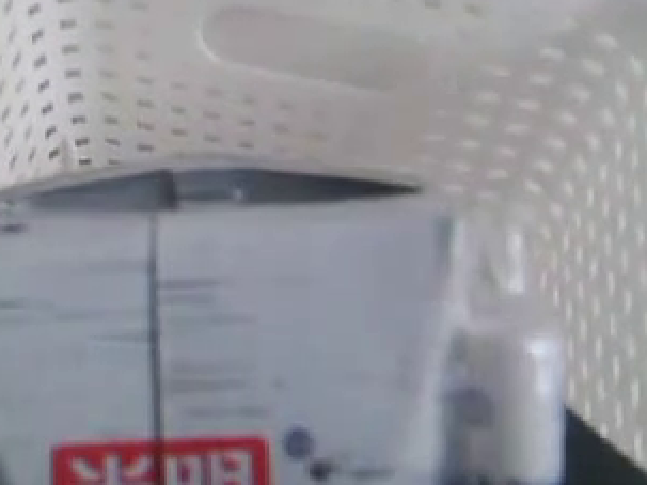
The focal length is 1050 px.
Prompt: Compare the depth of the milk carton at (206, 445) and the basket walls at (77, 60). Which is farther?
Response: The basket walls is the more distant one.

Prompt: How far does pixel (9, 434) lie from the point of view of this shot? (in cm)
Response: 7.6 cm or so.

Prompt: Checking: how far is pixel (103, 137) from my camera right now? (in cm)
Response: I'd say 27.4 cm.

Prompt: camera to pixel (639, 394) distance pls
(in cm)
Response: That's 18.6 cm.

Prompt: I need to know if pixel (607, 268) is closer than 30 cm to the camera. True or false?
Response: True

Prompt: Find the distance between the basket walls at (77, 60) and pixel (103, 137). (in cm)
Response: Roughly 2.7 cm in a straight line.

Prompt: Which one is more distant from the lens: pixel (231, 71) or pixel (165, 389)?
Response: My answer is pixel (231, 71).

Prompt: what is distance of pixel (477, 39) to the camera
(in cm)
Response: It's 23.0 cm away.

